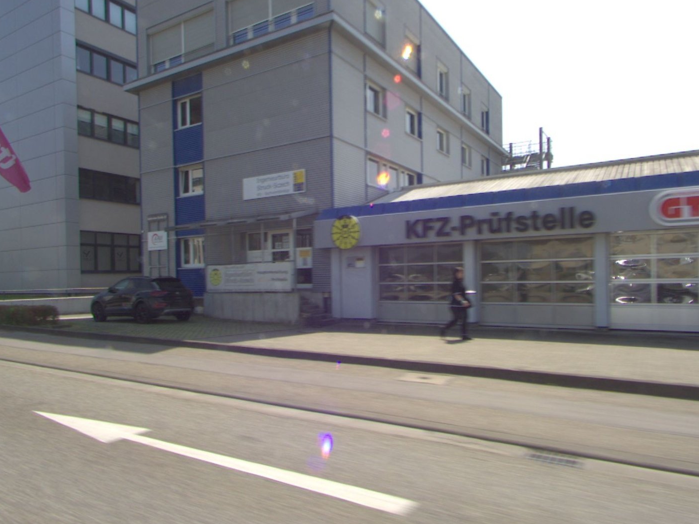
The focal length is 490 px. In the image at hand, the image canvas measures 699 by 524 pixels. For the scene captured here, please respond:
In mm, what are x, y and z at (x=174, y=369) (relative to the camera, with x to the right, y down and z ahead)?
(-2896, 1709, 8047)

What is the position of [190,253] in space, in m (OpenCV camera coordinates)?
(-6.89, -0.34, 21.33)

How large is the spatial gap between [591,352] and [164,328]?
11.4m

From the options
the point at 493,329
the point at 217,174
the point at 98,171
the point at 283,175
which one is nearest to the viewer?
the point at 493,329

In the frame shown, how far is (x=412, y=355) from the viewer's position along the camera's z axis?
359 inches

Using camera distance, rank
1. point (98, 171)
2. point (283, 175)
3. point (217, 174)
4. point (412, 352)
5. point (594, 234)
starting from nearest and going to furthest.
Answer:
1. point (412, 352)
2. point (594, 234)
3. point (283, 175)
4. point (217, 174)
5. point (98, 171)

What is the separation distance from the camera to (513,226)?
1346cm

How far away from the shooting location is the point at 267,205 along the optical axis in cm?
1870

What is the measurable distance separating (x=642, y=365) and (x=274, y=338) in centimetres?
794

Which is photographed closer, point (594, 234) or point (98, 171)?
point (594, 234)

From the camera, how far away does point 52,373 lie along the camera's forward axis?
816 centimetres

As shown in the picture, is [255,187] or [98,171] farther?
[98,171]

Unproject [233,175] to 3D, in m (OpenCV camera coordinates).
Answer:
(-4.62, -3.30, 19.67)

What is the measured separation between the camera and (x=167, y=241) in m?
21.6

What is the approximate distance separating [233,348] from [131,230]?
75.1 feet

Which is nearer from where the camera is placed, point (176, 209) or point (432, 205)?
point (432, 205)

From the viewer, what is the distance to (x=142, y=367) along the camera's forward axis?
838 cm

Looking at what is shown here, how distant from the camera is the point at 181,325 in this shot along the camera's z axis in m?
15.7

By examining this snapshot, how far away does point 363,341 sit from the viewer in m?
11.7

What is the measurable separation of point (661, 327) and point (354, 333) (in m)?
7.92

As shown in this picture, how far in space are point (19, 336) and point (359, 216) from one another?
10.0m

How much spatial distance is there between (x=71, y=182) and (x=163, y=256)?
8365 millimetres

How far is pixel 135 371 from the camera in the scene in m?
8.10
